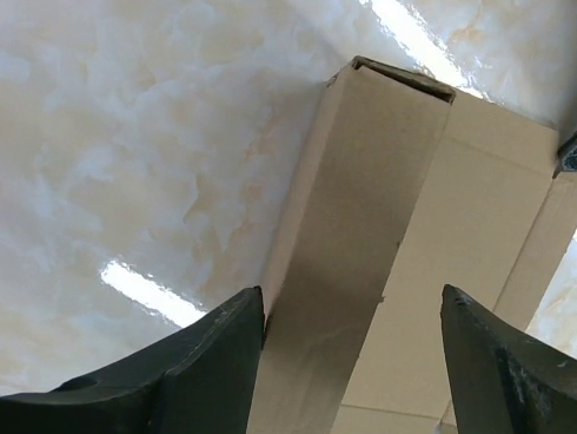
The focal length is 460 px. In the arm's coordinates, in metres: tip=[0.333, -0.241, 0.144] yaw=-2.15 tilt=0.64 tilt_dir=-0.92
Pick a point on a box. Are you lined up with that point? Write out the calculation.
Box: pixel (408, 189)
Where the gripper would land if it went straight down: (350, 299)
Offset right in the image ≈ 0.015 m
Offset up in the image ≈ 0.036 m
Image right, in the arm's axes = (cos(yaw), sin(yaw)) = (cos(-2.15), sin(-2.15)) = (-0.547, -0.837)
Image up, in the arm's axes = (-sin(yaw), cos(yaw)) = (0.837, -0.547)
Move = offset right × image right + offset up × image up = 0.015 × (-0.547, -0.837) + 0.036 × (0.837, -0.547) = (0.022, -0.032) m
Goal = tip + move = (0.333, -0.241) + (0.022, -0.032) = (0.355, -0.273) m
Distance to move = √(0.022² + (-0.032)²) = 0.039 m
Lined up (within 0.02 m)? 0.039 ≥ 0.02, so no
